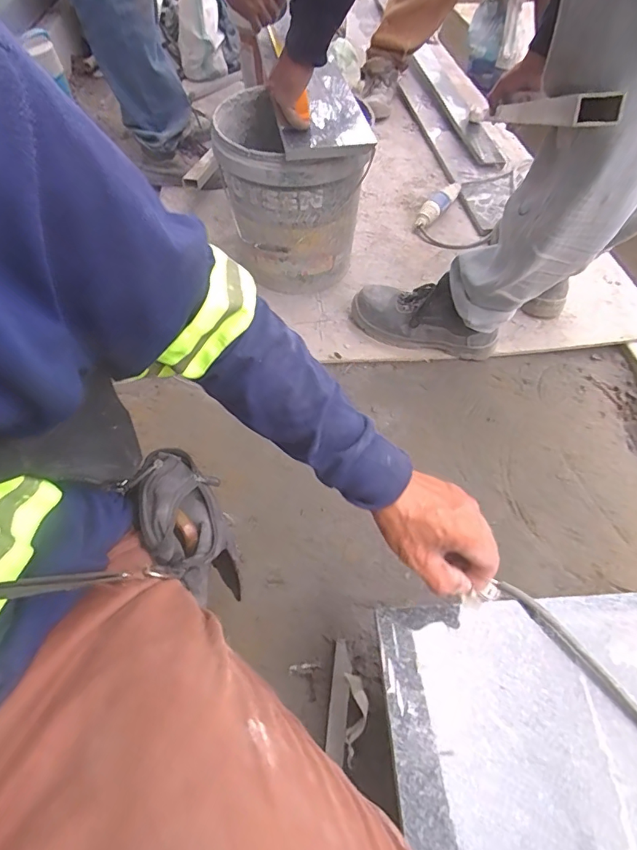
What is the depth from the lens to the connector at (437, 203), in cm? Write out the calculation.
Edges: (459, 183), (413, 228)
True span parallel to the image plane ≈ 16.7 cm
Span in the image = √((459 - 413)² + (228 - 183)²) = 64 px
Focal length ≈ 470 px
Distance = focal length · true span / span in the image = 470 · 16.7 / 64 = 122.6 cm
